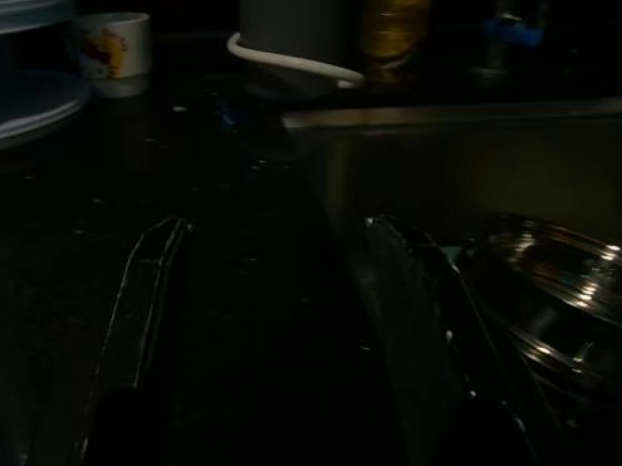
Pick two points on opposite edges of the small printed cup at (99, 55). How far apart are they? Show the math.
Physical size: about 7.8 cm
Edge pixels: (72, 55), (150, 55)
Size in the image = 150 - 72 = 78 px
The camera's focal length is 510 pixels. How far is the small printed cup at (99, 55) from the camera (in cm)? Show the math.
Distance from the camera = focal length * physical size / size in the image = 510 * 7.8 / 78 = 51.0 cm
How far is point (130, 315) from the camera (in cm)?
7.3
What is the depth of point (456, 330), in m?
0.070
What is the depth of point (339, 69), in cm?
46.4
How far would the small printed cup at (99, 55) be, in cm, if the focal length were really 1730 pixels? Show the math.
Distance from the camera = focal length * physical size / size in the image = 1730 * 7.8 / 78 = 173.0 cm
